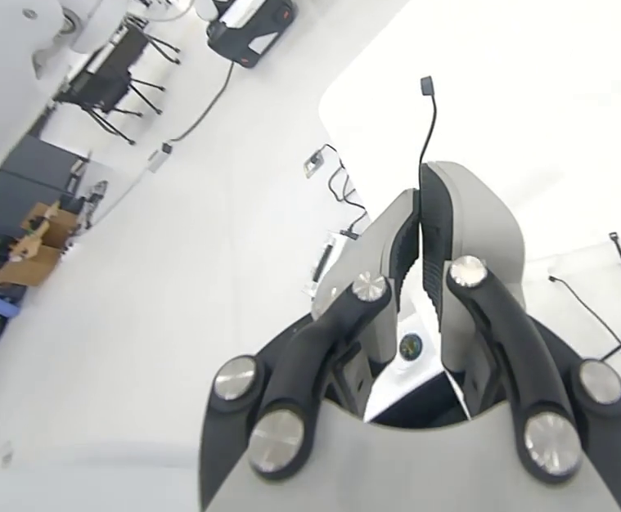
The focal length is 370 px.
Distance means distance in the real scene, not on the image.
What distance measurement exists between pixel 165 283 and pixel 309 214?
122.7 centimetres

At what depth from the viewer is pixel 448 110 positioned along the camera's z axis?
378mm

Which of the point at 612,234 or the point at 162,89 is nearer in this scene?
the point at 612,234

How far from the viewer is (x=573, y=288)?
9.31 inches

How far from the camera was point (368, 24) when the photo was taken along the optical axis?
1.894 metres

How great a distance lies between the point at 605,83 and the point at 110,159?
4.960m

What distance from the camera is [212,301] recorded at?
6.852 feet

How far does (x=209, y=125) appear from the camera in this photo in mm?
3116

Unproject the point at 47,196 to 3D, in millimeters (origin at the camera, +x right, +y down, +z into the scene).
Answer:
(-2567, -702, 4664)

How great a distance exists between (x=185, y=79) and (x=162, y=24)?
60.07 inches

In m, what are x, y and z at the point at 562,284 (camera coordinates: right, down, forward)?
(0.187, 0.025, 0.243)

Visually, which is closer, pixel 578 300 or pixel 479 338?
pixel 479 338

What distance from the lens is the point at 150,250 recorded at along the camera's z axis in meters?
2.967

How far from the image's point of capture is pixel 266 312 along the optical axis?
1.714 m

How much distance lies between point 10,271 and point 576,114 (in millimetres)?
5213

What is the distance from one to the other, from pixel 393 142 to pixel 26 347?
4392 millimetres

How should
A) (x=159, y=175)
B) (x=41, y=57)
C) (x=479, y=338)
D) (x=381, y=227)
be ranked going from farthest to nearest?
(x=159, y=175) > (x=41, y=57) > (x=381, y=227) > (x=479, y=338)

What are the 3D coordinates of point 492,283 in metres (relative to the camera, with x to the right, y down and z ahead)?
(0.042, 0.007, 0.080)

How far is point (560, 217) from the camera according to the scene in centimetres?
25.3

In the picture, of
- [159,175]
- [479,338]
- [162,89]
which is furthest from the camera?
[162,89]

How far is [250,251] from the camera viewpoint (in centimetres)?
198.7

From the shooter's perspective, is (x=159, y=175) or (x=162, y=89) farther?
(x=162, y=89)

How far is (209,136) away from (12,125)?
281.1cm
